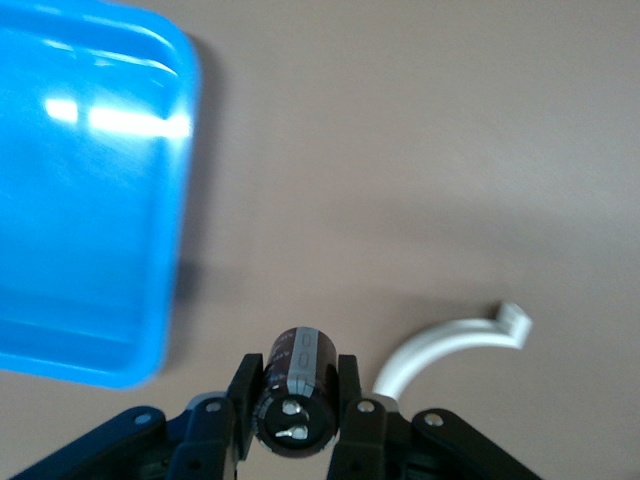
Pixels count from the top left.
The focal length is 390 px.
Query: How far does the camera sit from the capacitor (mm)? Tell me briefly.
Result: 127 millimetres from the camera.
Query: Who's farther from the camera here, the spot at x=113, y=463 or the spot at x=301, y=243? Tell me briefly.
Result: The spot at x=301, y=243, by depth.
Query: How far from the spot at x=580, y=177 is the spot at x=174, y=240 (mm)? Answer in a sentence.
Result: I get 299 millimetres.
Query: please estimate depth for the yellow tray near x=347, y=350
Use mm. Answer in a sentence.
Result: The camera can't see the yellow tray from here.
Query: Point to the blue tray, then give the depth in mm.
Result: x=80, y=200, 289 millimetres
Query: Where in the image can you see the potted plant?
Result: There isn't a potted plant in this view.
